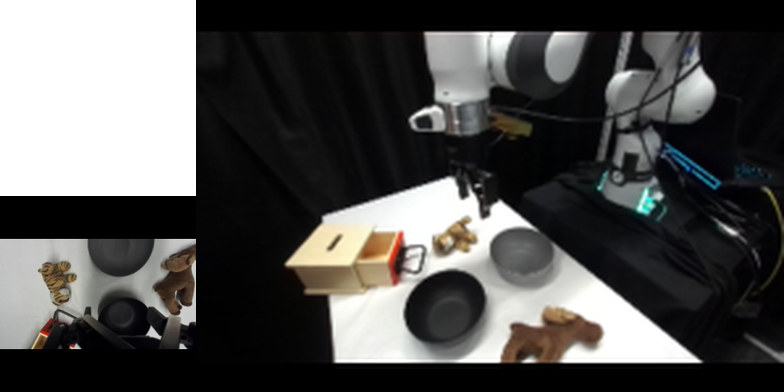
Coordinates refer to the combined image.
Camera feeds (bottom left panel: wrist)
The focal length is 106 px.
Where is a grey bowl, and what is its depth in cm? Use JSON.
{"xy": [121, 255], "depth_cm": 34.1}
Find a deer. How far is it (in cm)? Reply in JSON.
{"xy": [179, 279], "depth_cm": 31.6}
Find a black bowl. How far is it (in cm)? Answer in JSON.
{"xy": [123, 316], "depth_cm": 39.5}
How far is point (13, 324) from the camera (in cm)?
41.9
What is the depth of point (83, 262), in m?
0.350
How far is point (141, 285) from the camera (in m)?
0.373
